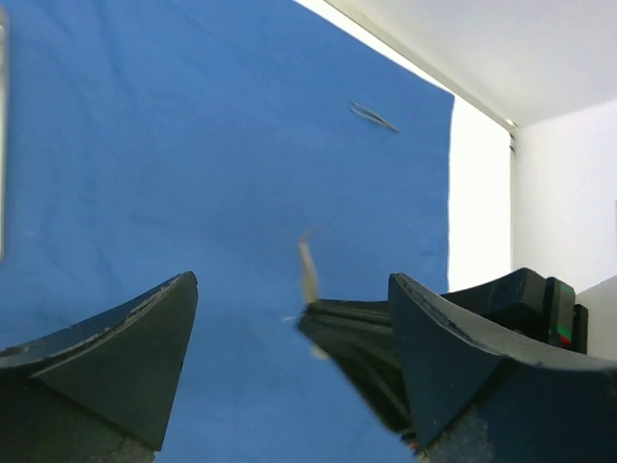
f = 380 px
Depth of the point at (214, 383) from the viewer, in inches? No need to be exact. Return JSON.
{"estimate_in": 15}
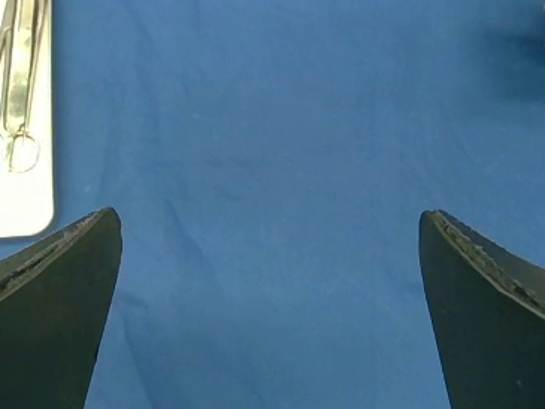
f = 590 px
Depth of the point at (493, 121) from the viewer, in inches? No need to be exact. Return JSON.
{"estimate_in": 18}
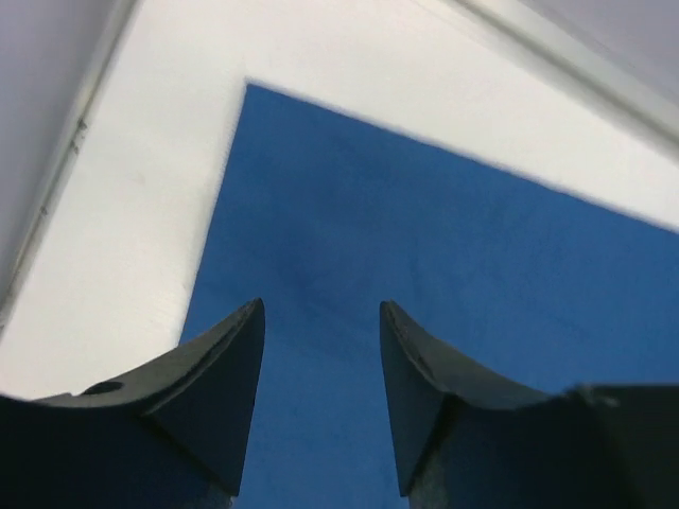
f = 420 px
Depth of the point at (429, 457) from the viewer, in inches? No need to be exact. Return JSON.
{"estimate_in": 3}
